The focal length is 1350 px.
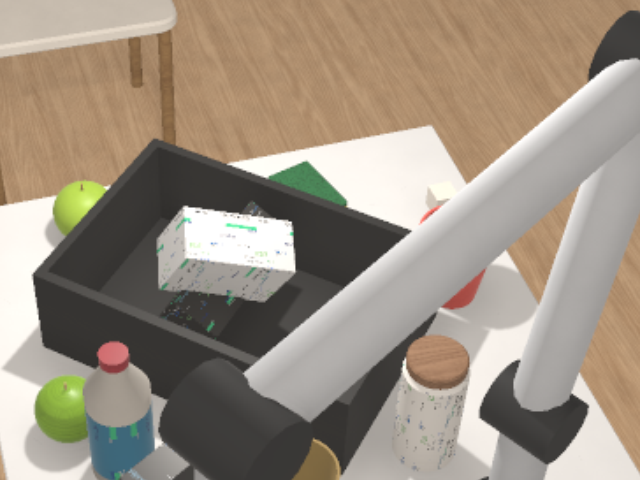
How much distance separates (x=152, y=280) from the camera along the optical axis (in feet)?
5.286

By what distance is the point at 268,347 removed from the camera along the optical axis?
154.5 centimetres

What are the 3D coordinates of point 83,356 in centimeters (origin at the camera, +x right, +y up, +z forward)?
(-26.7, -13.1, 150.6)

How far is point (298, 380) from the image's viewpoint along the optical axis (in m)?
0.854

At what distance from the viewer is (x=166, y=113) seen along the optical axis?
2.845 metres

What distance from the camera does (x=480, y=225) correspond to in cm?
92.5

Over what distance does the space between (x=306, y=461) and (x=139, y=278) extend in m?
0.374

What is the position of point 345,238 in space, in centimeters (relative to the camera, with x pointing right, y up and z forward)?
(2.9, 0.2, 156.3)

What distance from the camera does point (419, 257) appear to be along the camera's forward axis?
0.906m

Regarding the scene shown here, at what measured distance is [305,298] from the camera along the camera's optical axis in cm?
160.3

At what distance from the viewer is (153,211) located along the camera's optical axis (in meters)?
1.663

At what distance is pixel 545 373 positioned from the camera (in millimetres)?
1194

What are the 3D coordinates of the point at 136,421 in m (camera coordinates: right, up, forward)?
(-0.182, -0.180, 1.327)
